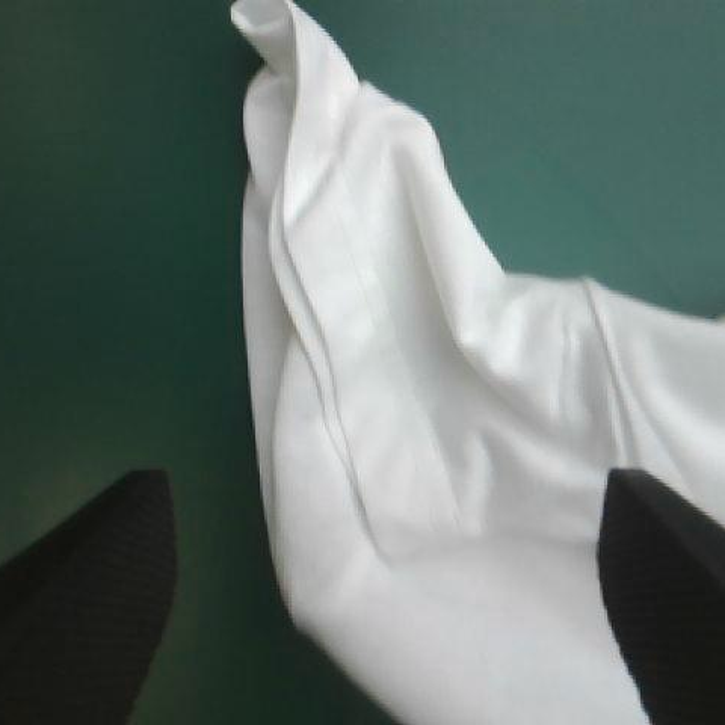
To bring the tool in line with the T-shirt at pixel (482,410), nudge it right.
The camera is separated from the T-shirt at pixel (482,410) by 23.9 centimeters.
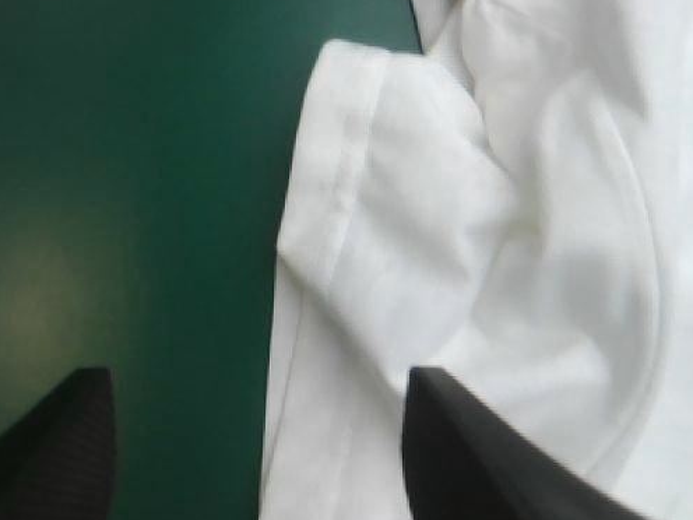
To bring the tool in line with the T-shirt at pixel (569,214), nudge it right.
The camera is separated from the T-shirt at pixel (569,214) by 20.8 centimeters.
